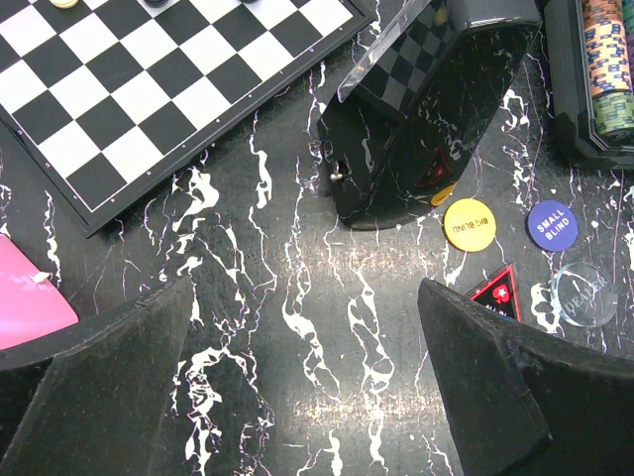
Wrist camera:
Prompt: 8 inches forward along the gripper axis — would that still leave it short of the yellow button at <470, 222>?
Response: No.

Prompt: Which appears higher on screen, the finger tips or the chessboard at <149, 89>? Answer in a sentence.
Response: In the camera image, the chessboard at <149, 89> appears higher than the finger tips.

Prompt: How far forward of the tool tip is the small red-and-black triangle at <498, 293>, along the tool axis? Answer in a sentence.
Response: That'd be 3.9 inches.

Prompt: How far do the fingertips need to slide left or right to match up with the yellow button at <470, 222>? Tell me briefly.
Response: From here, 5.7 inches right.

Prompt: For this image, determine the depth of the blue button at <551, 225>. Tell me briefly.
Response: 13.9 inches from the camera.

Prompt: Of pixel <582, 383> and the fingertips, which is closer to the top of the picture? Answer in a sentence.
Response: The fingertips are closer to the top edge than pixel <582, 383>.

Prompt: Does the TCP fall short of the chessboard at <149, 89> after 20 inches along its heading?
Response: No.

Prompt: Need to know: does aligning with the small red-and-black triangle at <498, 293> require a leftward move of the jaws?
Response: No.

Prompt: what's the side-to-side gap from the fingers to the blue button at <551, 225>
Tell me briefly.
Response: 8.8 inches right or so.

